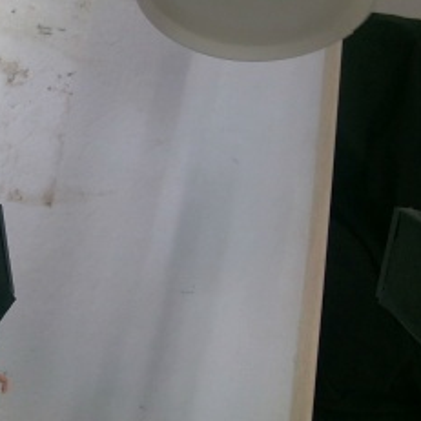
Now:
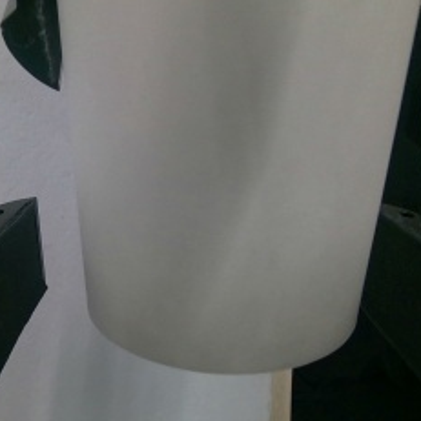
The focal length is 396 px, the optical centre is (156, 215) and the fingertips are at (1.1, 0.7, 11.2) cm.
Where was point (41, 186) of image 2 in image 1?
[112, 143]
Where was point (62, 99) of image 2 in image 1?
[137, 77]
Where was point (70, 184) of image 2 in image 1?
[136, 144]
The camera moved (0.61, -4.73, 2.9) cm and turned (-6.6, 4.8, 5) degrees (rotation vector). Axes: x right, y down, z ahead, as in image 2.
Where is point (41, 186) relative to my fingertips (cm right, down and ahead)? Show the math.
In image 1: (112, 143)
Lens distortion: small
Corrected for the turn = (112, 143) rotated by (6.6, -4.8, -5) degrees = (68, 99)
Shift in y = 99 - 186 = -87 px
Pixels from centre = 99 - 215 = -116 px
Depth = (focal length · move down - pixels from centre · move ahead) / shift = (396 · (-4.73) - (-116) · 2.9) / (-87) = (-1873.08 - (-336.4)) / (-87) = -1536.68 / (-87) = 17.7 cm
Right of the camera = (x - centre x) · depth / focal length = (41 - 156) · 17.7 / 396 = -5.1 cm
Down from the camera = (y - centre y) · depth / focal length = (186 - 215) · 17.7 / 396 = -1.3 cm
From the fingertips = (right, down, depth) - fingertips = (-5.1, -1.3, 17.7) - (1.1, 0.7, 11.2) = (-6.2, -2.0, 6.5) cm
If I closed now, would that point be between the fingertips? no
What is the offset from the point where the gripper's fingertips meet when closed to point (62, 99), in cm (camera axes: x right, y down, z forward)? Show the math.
In image 1: (137, 77)
Lens distortion: small
Corrected for the turn = (137, 77) rotated by (6.6, -4.8, -5) degrees = (87, 26)
Shift in y = 26 - 99 = -73 px
Pixels from centre = 26 - 215 = -189 px
Depth = (focal length · move down - pixels from centre · move ahead) / shift = (396 · (-4.73) - (-189) · 2.9) / (-73) = (-1873.08 - (-548.1)) / (-73) = -1324.98 / (-73) = 18.2 cm
Right of the camera = (x - centre x) · depth / focal length = (62 - 156) · 18.2 / 396 = -4.3 cm
Down from the camera = (y - centre y) · depth / focal length = (99 - 215) · 18.2 / 396 = -5.3 cm
From the fingertips = (right, down, depth) - fingertips = (-4.3, -5.3, 18.2) - (1.1, 0.7, 11.2) = (-5.4, -6.0, 7.0) cm
If I closed now, would that point be between the fingertips? no
